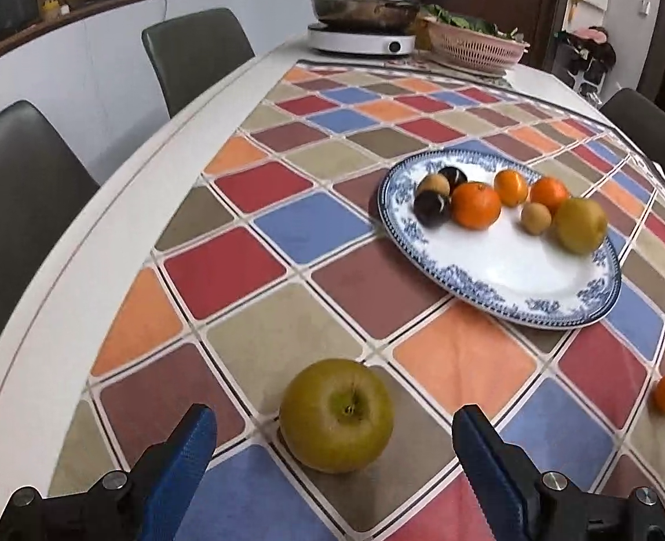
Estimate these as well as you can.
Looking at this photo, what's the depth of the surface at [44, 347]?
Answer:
18.5 cm
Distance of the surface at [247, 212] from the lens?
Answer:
27.7 cm
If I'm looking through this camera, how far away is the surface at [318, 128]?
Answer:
39.1 cm
